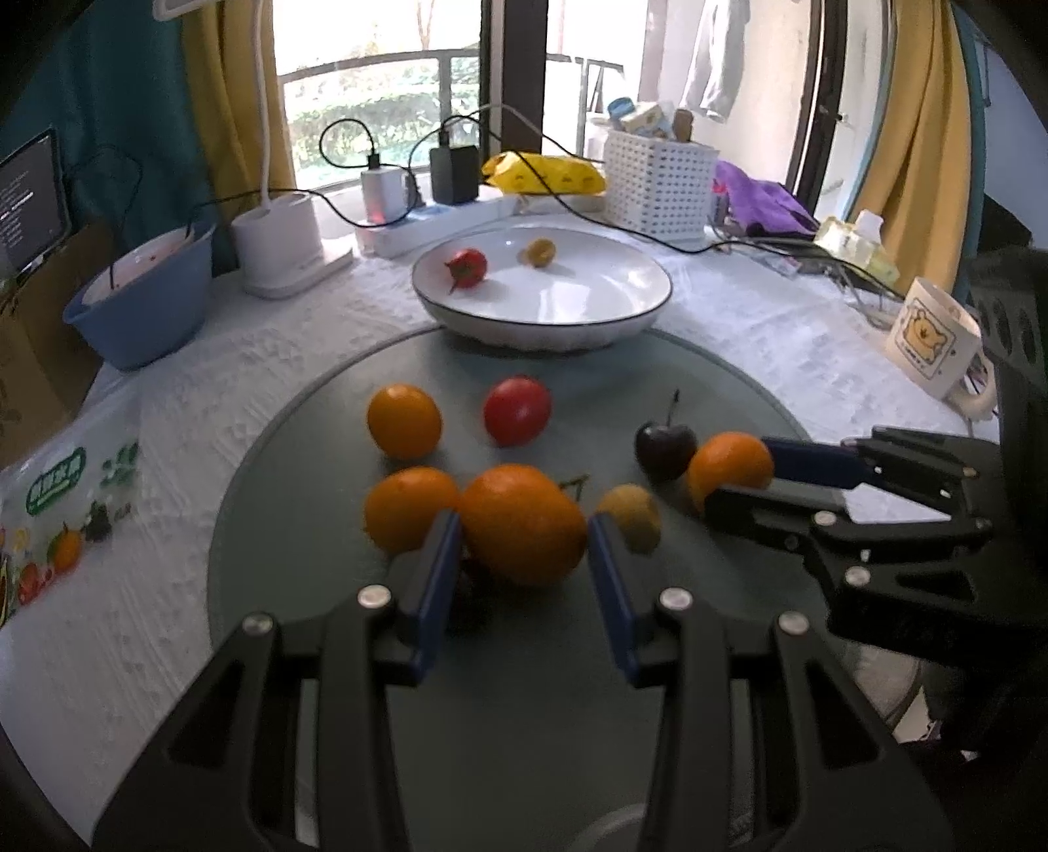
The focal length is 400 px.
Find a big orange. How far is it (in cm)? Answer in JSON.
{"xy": [522, 527], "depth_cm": 11.4}
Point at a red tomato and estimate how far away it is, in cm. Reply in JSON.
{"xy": [518, 406], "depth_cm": 17.2}
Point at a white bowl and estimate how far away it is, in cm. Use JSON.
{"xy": [602, 291], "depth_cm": 28.3}
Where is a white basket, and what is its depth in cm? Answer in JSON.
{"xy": [660, 181], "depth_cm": 32.8}
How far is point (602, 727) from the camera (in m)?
0.103
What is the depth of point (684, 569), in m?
0.144
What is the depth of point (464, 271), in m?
0.269
